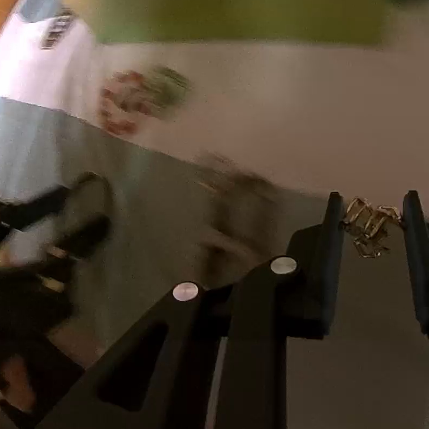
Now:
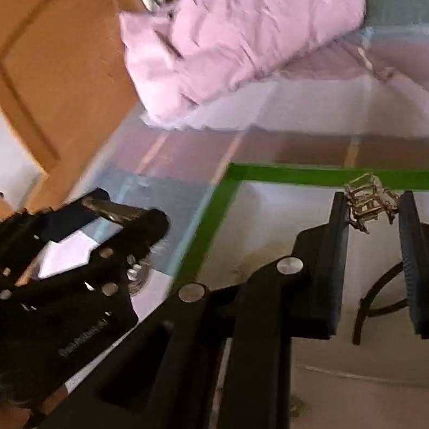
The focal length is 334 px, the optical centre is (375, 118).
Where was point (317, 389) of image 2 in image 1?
[208, 59]
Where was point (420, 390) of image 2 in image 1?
[338, 47]
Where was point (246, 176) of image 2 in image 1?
out of view
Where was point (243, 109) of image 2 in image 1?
out of view
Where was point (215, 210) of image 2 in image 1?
out of view
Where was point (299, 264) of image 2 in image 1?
on the gripper
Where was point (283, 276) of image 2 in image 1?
on the gripper
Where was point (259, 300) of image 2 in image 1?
on the gripper
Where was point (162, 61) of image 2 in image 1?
out of view
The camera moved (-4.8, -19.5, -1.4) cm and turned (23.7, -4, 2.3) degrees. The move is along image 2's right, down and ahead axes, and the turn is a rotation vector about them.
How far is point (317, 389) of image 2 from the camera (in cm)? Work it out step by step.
Same point in image 1: (208, 59)
Lens distortion: too large to triangulate
Estimated depth ≈ 22.6 cm
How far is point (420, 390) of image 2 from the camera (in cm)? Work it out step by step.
Same point in image 1: (338, 47)
Lens distortion: too large to triangulate
Estimated depth ≈ 21.5 cm
